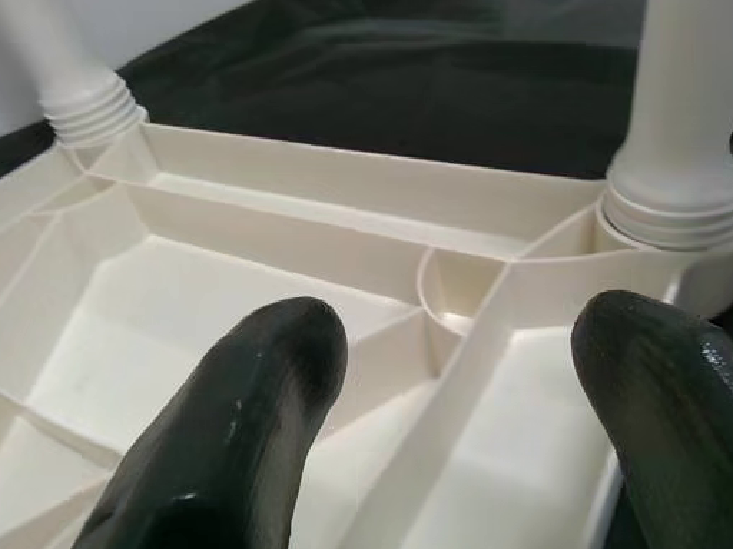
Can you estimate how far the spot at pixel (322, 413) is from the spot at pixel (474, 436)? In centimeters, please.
~10.1 centimetres
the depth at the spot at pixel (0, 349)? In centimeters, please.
Close to 25.6 centimetres.
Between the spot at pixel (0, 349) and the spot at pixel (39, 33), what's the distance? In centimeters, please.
approx 18.6 centimetres
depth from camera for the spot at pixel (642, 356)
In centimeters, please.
Close to 7.5 centimetres.
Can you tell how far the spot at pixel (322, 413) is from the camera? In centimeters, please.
The spot at pixel (322, 413) sits about 9.3 centimetres away.
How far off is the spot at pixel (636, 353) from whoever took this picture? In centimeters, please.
Somewhere near 7.7 centimetres.
